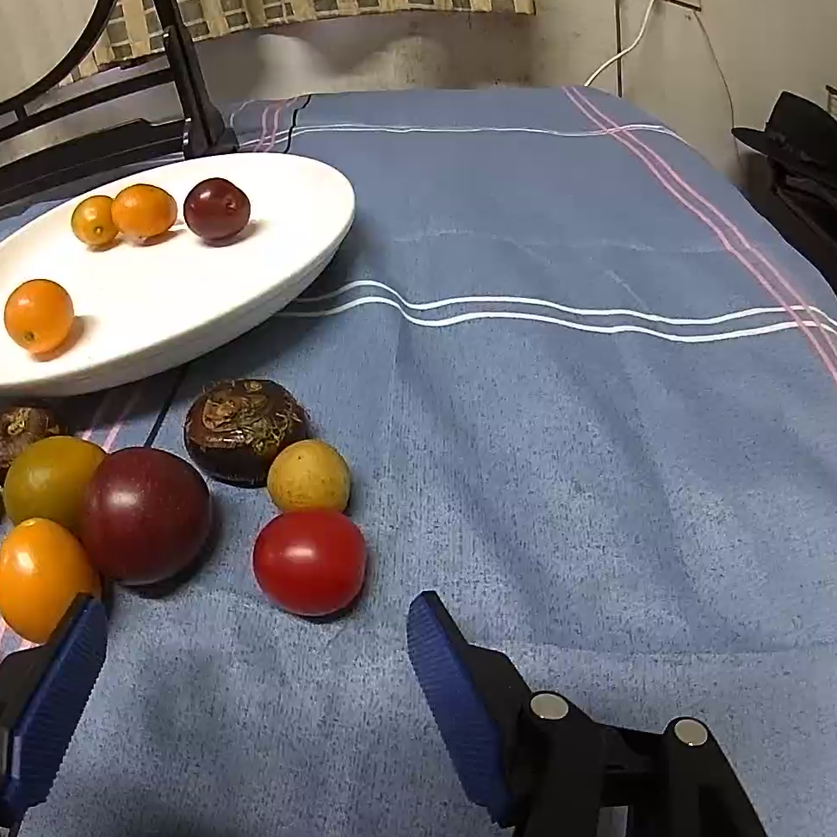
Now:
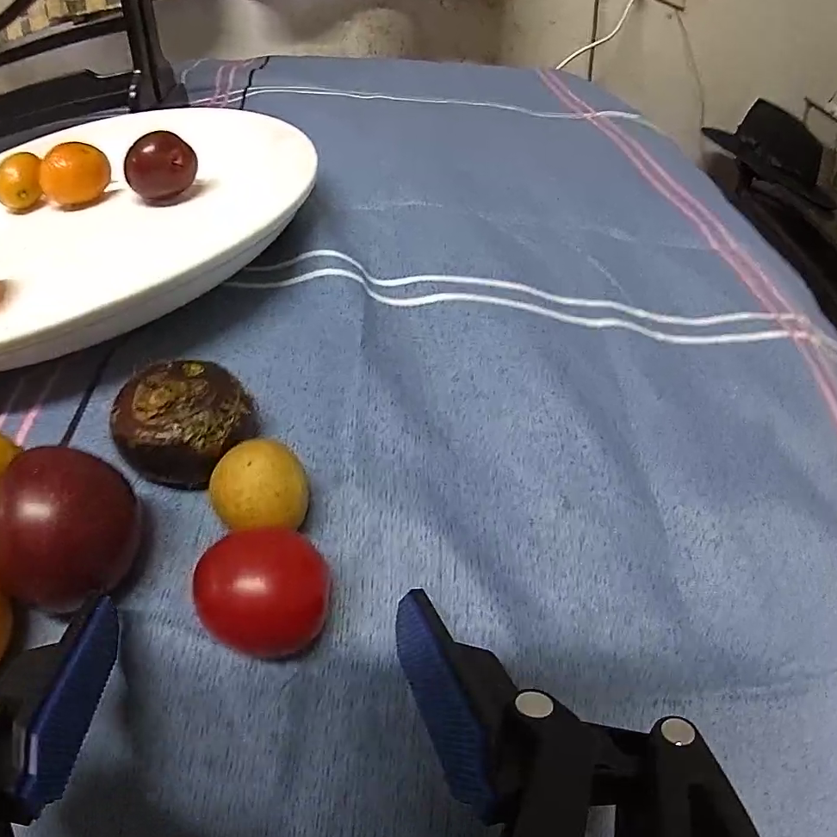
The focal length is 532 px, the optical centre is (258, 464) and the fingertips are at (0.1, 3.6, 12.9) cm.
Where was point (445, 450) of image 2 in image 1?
[470, 447]
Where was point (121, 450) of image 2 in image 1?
[194, 454]
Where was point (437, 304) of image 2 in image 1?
[465, 322]
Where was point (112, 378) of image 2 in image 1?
[183, 397]
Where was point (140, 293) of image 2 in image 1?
[206, 323]
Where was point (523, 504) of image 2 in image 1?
[538, 489]
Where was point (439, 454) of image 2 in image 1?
[464, 450]
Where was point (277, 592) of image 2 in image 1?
[323, 560]
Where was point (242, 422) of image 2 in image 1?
[295, 428]
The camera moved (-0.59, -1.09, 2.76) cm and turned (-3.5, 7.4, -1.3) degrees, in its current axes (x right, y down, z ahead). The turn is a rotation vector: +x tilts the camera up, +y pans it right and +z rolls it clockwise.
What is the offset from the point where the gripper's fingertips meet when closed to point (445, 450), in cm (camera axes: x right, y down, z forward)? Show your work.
In image 1: (470, 447)
Lens distortion: too large to triangulate
Depth by eye ≈ 14.9 cm
Right of the camera ≈ 5.5 cm
Down from the camera ≈ -0.4 cm
Offset = (right, down, depth) - fingertips = (5.5, -0.4, 14.9) - (0.1, 3.6, 12.9) = (5.4, -4.0, 2.0) cm
Would closing now pinch that exact spot? no
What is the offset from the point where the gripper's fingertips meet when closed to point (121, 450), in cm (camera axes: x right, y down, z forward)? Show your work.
In image 1: (194, 454)
Lens distortion: small
Without the rotation = (194, 454) rotated by (3.5, -7.4, 1.3) degrees = (123, 418)
Disparity in y = 418 - 450 = -32 px
Pixels from centre = 418 - 464 = -46 px
Depth = (focal length · move down - pixels from centre · move ahead) / disparity = (532 · (-1.09) - (-46) · 2.76) / (-32) = (-579.88 - (-126.96)) / (-32) = -452.92 / (-32) = 14.2 cm
Right of the camera = (x - centre x) · depth / focal length = (121 - 258) · 14.2 / 532 = -3.7 cm
Down from the camera = (y - centre y) · depth / focal length = (450 - 464) · 14.2 / 532 = -0.4 cm
Offset = (right, down, depth) - fingertips = (-3.7, -0.4, 14.2) - (0.1, 3.6, 12.9) = (-3.8, -4.0, 1.3) cm
Would closing now pinch that exact spot? no
